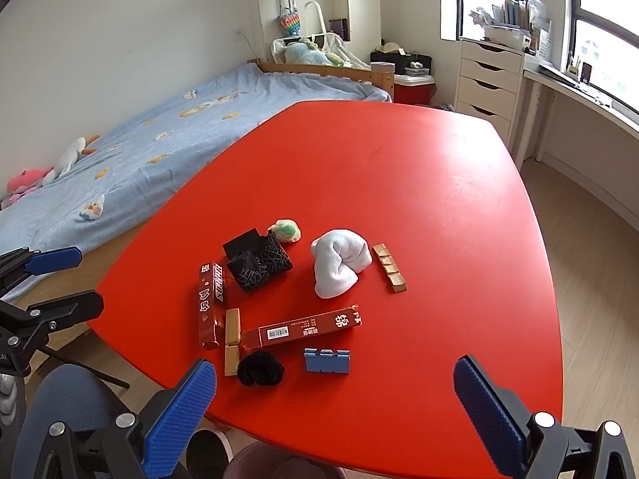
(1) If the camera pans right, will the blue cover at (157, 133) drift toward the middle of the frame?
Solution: no
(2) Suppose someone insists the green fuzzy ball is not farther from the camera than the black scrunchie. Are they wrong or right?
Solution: wrong
